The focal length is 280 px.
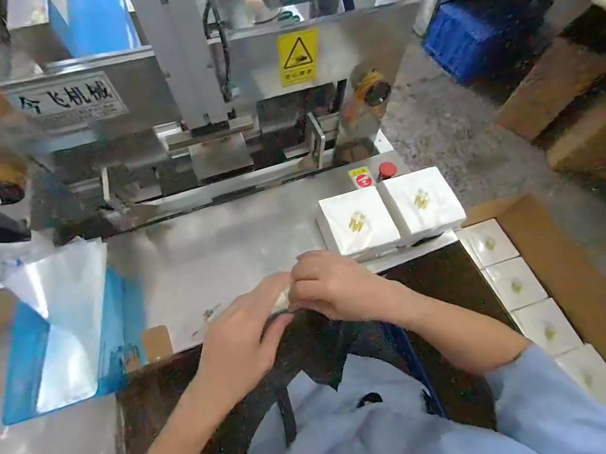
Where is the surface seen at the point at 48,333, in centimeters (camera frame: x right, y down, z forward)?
(-41.5, 17.4, 45.3)

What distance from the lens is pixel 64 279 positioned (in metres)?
0.43

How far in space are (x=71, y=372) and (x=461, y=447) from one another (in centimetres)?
54.9

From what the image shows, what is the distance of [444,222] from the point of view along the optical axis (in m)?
0.51

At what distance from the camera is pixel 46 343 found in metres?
0.45

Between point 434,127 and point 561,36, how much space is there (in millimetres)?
673

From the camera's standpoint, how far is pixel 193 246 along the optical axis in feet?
2.13

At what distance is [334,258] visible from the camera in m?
0.35

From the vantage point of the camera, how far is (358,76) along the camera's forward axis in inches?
20.60

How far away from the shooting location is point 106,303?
0.43 meters

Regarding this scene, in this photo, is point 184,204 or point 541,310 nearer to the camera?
point 184,204

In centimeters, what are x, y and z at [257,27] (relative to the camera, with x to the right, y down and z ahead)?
(-9.4, -41.6, 57.8)

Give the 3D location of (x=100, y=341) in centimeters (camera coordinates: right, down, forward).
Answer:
(-29.9, 16.9, 41.1)

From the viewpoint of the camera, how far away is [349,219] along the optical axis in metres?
0.50

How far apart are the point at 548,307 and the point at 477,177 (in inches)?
39.25

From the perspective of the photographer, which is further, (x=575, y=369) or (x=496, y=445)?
(x=575, y=369)

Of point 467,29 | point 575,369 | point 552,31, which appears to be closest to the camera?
point 575,369

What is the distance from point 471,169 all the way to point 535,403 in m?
1.53

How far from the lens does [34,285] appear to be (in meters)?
0.43

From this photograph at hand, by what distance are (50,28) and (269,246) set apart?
2.383 feet

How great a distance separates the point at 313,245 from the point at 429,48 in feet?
7.11

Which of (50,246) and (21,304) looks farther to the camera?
(50,246)

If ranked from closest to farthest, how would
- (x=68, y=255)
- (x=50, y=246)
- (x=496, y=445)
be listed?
(x=496, y=445) < (x=68, y=255) < (x=50, y=246)
